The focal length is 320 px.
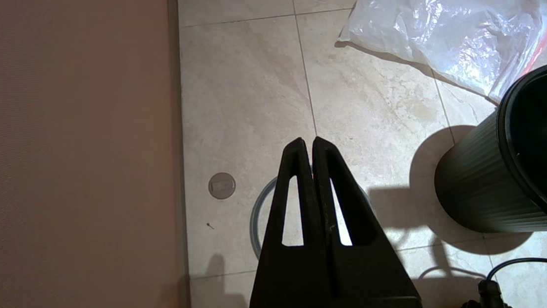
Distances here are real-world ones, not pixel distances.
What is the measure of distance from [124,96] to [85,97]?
0.105m

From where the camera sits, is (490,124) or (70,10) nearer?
(70,10)

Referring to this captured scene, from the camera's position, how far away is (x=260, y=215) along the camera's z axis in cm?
68.9

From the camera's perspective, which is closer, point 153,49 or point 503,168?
point 503,168

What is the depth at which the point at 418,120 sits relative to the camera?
74.8 cm

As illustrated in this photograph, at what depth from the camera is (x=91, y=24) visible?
0.428 meters

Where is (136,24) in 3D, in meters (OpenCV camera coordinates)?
(-0.242, -0.228, 0.582)

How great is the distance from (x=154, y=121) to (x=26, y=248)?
361 millimetres

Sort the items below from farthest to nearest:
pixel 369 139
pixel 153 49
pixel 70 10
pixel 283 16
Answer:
pixel 283 16, pixel 369 139, pixel 153 49, pixel 70 10

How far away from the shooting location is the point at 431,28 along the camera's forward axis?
77.2 cm

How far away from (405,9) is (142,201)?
744 millimetres

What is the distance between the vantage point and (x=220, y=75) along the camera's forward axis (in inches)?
31.53

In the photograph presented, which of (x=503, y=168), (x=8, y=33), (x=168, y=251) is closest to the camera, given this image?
(x=8, y=33)

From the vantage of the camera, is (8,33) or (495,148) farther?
(495,148)

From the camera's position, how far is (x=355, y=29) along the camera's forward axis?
2.709 ft

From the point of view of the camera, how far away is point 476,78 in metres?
0.773

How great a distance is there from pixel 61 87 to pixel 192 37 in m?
0.540

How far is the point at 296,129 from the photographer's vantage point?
2.463ft

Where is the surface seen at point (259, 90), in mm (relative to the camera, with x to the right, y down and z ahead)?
(-34, -151, 786)

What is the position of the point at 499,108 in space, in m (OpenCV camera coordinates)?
(0.315, -0.063, 0.447)

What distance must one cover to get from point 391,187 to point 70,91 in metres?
0.602

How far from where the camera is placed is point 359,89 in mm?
780

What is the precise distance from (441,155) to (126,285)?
66.2 centimetres
